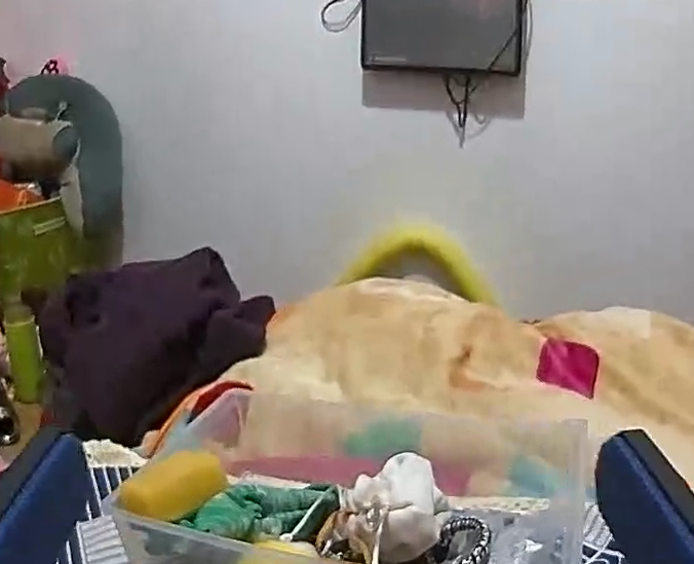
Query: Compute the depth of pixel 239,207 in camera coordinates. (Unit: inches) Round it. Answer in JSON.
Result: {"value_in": 70}
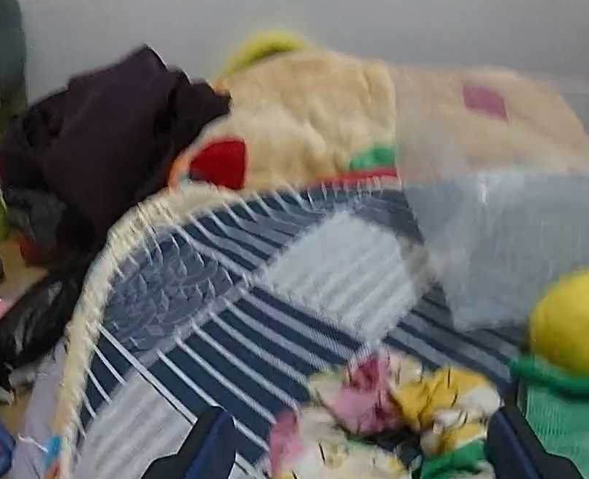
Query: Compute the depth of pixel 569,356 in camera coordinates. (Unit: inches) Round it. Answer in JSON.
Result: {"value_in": 5}
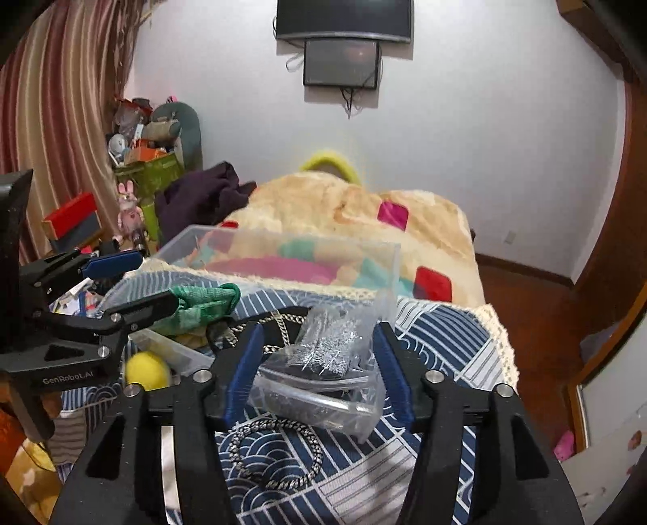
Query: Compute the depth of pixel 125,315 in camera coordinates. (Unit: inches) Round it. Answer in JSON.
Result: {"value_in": 4}
